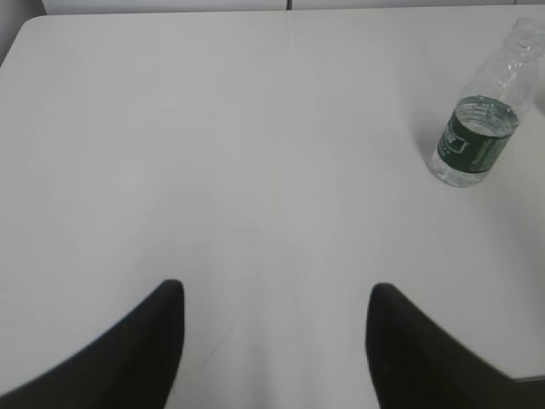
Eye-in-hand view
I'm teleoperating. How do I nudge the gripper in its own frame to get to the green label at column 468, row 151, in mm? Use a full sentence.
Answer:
The hand-frame displacement from the fingertips to the green label at column 468, row 151 is 176 mm to the right, 29 mm down and 280 mm forward.
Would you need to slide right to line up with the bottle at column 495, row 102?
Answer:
Yep
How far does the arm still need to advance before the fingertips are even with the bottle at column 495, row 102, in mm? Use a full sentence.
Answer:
The fingertips would come level with the bottle at column 495, row 102 after a forward move of 262 mm.
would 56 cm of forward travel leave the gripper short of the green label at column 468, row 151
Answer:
Nope
